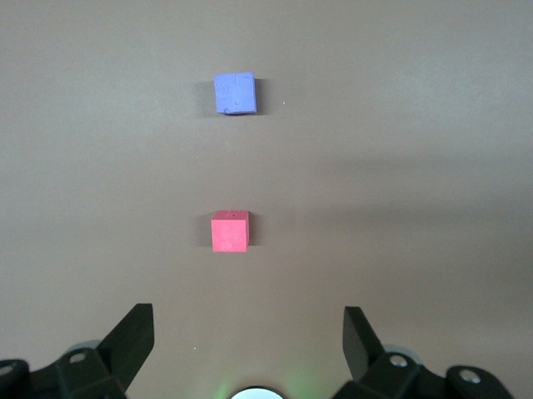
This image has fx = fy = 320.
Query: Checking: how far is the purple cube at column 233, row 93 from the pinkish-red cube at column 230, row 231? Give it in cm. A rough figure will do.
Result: 23 centimeters
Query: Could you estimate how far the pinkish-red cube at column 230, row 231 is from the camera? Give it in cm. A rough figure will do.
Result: 56 centimeters
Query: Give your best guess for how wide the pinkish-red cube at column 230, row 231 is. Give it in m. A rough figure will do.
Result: 0.06 meters
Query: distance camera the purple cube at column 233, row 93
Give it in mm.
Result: 508 millimeters
